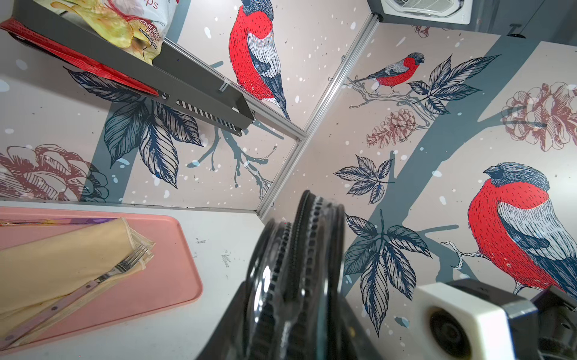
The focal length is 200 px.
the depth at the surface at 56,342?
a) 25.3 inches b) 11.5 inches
b
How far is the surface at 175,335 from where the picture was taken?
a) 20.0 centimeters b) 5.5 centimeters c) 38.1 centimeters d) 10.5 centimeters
c
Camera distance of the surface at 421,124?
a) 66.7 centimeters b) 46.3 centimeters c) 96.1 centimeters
a
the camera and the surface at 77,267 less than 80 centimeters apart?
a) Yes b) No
a
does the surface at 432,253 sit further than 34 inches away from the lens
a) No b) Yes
a
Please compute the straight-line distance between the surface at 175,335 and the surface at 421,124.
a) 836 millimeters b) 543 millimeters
a
